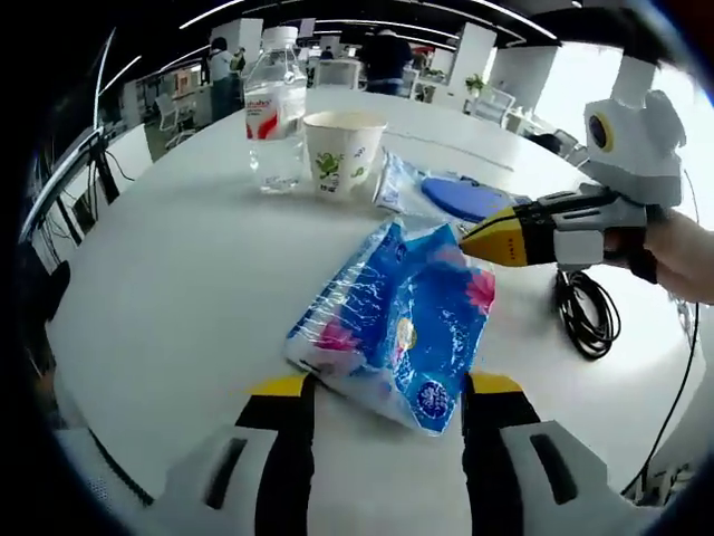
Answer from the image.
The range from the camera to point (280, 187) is 225 mm.
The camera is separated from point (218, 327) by 130 mm.
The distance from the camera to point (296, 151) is 201 mm.
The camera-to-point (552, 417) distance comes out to 117 mm.
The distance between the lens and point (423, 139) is 407 mm.
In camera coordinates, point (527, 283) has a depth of 198 mm.
